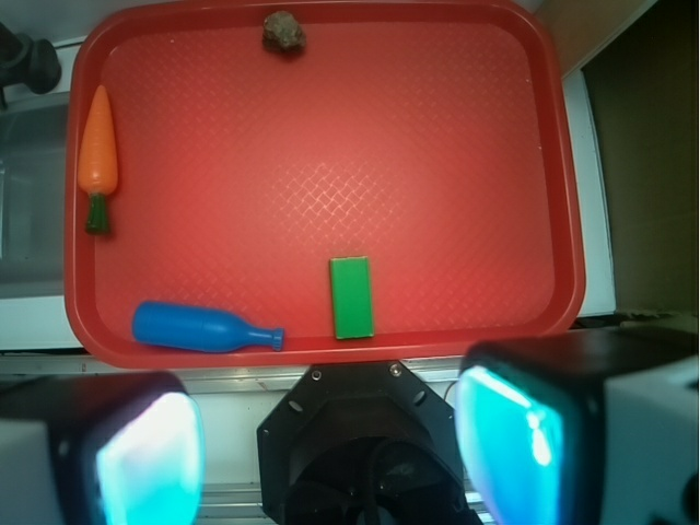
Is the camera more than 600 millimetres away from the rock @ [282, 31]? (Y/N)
N.
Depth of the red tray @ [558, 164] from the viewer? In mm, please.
298 millimetres.
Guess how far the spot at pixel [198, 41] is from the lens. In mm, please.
302 millimetres.
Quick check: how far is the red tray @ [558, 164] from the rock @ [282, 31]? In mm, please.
255 millimetres.
